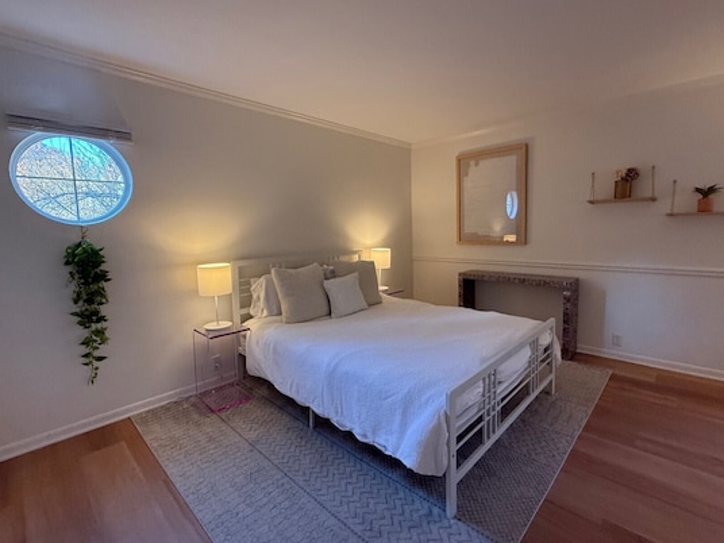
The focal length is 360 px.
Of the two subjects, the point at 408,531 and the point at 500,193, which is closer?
the point at 408,531

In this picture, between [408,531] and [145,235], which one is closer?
[408,531]

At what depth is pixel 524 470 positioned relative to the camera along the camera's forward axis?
81.4 inches

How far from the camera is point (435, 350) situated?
2.27 metres

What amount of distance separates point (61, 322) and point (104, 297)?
0.29 meters

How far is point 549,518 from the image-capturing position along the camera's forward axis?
5.75 feet

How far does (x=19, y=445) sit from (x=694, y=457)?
422cm

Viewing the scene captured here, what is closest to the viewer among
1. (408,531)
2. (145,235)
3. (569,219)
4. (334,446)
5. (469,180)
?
(408,531)

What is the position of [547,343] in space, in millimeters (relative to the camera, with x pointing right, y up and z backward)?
(1461, -559, -2771)

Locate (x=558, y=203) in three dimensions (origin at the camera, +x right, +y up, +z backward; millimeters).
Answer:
(2161, 754, -3816)

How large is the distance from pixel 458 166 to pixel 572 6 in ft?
8.82

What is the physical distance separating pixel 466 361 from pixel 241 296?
2.15 m

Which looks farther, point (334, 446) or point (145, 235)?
point (145, 235)

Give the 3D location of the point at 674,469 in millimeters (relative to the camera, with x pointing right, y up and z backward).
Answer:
(1806, -1135, -2041)

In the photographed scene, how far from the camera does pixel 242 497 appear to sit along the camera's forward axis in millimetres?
1978

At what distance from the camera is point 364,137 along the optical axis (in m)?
4.40

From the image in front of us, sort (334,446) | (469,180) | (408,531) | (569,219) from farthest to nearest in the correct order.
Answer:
(469,180)
(569,219)
(334,446)
(408,531)

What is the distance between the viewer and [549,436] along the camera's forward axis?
2.37 metres

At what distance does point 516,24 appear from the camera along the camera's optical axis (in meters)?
2.06

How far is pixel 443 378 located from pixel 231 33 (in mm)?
2384

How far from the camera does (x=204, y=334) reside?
2978mm

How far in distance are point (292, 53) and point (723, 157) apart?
141 inches

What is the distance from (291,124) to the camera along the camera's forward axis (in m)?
3.65
